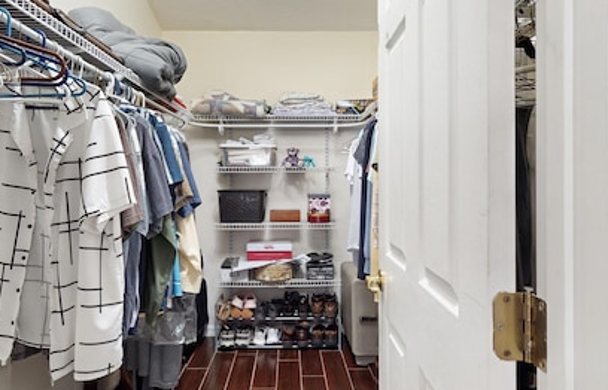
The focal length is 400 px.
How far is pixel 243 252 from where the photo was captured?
344 cm

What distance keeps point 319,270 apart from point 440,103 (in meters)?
2.54

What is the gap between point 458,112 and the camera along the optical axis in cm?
71

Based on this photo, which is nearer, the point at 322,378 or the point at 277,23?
the point at 322,378

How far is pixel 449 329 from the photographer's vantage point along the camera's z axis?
30.0 inches

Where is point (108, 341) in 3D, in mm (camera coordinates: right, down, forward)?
(-590, 438, 1168)

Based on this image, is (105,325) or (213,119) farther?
(213,119)

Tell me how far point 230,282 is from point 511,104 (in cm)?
277

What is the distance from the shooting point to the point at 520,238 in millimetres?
902

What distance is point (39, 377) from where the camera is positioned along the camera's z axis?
5.14ft

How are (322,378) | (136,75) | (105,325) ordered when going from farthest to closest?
(322,378)
(136,75)
(105,325)

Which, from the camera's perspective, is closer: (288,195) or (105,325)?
(105,325)

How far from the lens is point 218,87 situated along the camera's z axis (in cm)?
338

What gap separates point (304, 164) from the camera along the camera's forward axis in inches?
130

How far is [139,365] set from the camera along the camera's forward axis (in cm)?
199

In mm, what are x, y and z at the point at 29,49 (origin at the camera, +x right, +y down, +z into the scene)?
(-742, -392, 1004)

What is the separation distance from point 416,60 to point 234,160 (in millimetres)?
2317

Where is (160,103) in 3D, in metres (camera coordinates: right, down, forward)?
(-0.81, -0.52, 2.18)

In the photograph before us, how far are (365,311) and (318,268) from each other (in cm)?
53

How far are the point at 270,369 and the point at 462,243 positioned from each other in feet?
7.93

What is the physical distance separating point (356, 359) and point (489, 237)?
98.9 inches

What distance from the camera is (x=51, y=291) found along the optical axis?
3.79 feet

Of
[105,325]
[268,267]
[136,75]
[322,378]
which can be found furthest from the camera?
[268,267]
